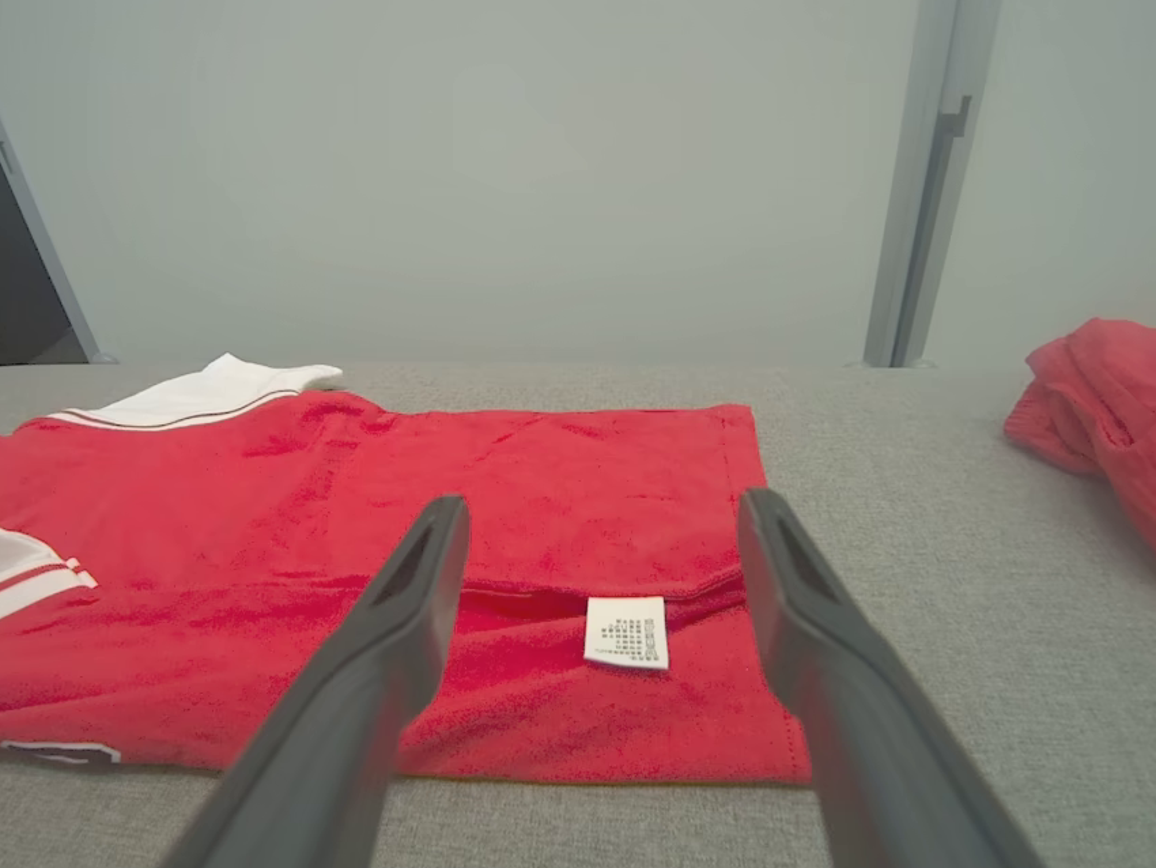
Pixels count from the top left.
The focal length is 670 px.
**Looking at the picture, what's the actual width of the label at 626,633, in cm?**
2.6 centimetres

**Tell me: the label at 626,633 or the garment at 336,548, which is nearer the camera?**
The label

